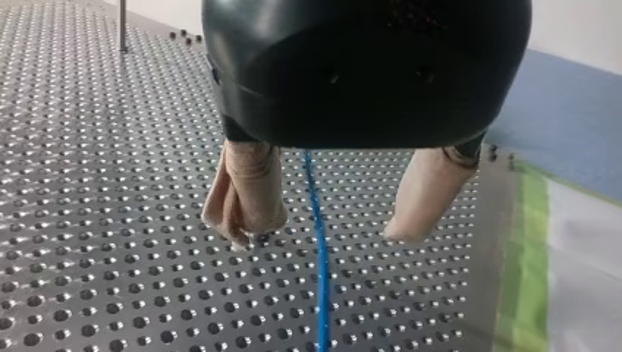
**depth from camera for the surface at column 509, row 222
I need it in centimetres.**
That's 48.8 cm.

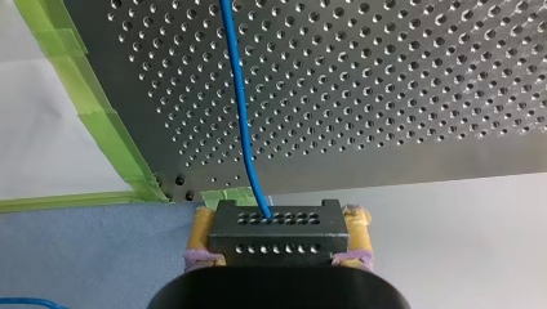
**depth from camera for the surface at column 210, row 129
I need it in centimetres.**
That's 41.5 cm.

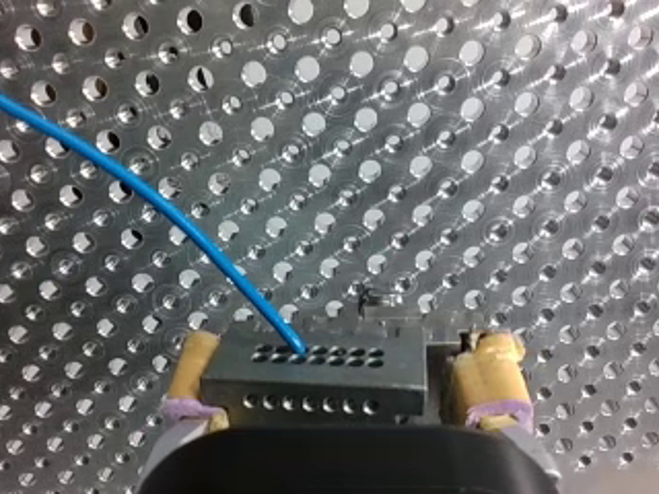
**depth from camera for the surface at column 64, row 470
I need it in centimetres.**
That's 30.3 cm.

